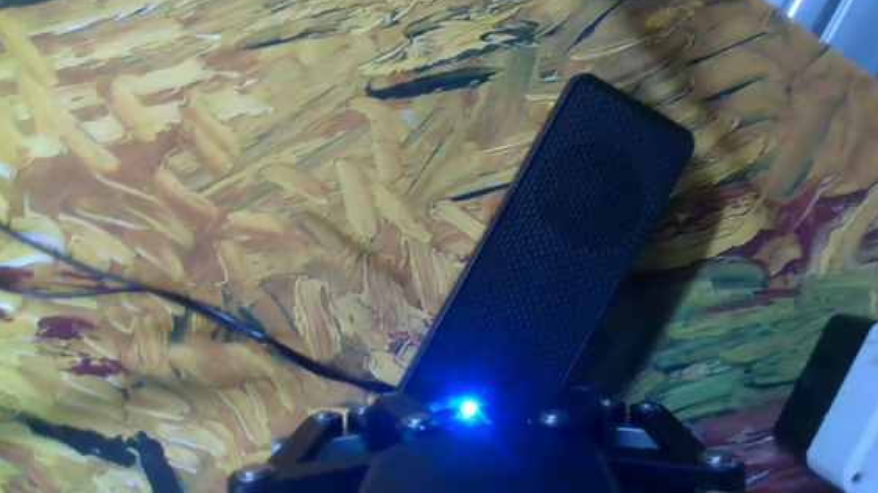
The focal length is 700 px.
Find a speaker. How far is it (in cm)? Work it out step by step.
Position in the image: (559, 249)
Endpoints: (475, 398), (639, 103)
Size in pixels = √((639 − 475)² + (398 − 103)²) = 338 px
Real size ≈ 13.3 cm
Distance = focal length × real size / size in pixels = 700 × 13.3 / 338 = 27.5 cm
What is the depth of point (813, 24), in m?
0.341
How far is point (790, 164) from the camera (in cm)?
33.6
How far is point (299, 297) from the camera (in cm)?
32.7
